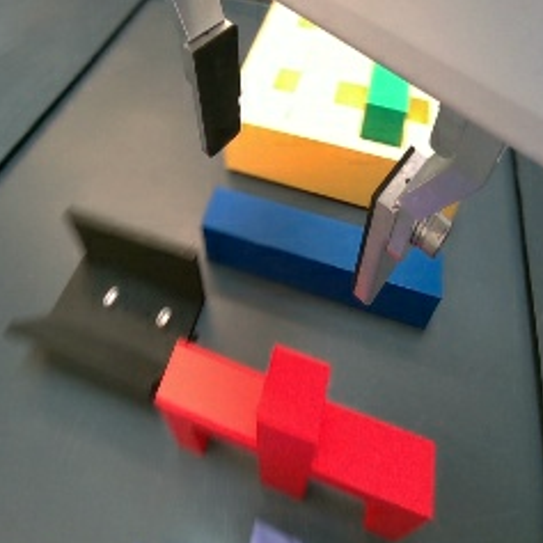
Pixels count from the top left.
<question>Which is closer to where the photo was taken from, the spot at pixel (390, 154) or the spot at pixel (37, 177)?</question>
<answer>the spot at pixel (390, 154)</answer>
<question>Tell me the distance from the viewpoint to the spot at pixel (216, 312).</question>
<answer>12.1 in</answer>
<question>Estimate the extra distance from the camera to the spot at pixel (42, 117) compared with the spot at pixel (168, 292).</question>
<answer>4.5 in</answer>
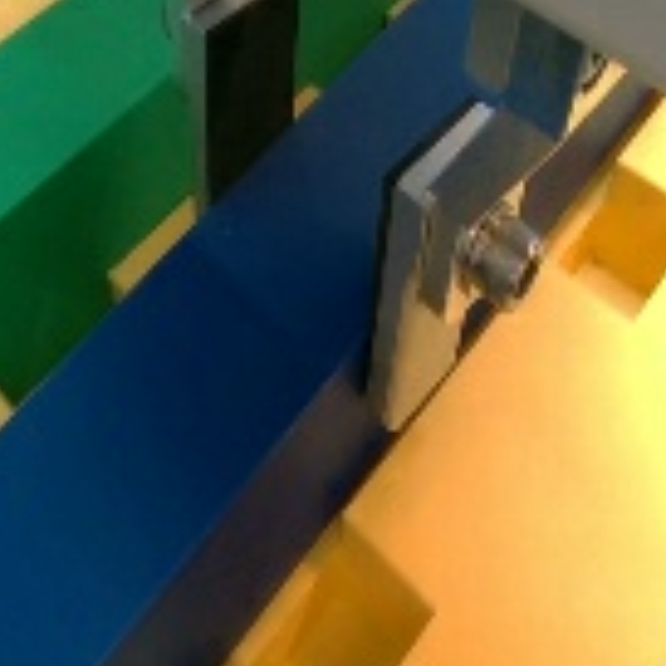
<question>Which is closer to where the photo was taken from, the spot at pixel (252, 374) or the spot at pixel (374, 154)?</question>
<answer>the spot at pixel (252, 374)</answer>
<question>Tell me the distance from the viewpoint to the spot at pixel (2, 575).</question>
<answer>4.1 in</answer>
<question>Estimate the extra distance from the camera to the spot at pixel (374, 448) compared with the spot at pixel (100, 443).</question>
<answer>1.4 in</answer>
